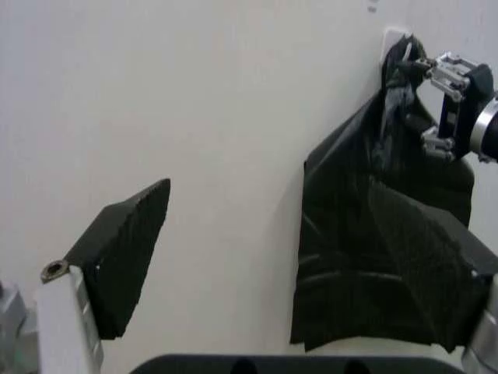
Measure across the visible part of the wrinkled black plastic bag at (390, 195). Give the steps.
Physical size ≈ 32.1 cm
Opposite edges: (303, 189), (470, 202)
Size in pixels = √((470 - 303)² + (202 - 189)²) = 168 px
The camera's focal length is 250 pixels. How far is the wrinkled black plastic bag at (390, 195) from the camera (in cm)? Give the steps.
Depth = focal length · physical size / size in pixels = 250 · 32.1 / 168 = 47.8 cm
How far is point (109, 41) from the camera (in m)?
0.40
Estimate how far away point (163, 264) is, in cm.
46.3
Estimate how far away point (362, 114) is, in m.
0.44
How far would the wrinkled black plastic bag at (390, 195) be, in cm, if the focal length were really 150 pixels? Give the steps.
Depth = focal length · physical size / size in pixels = 150 · 32.1 / 168 = 28.7 cm
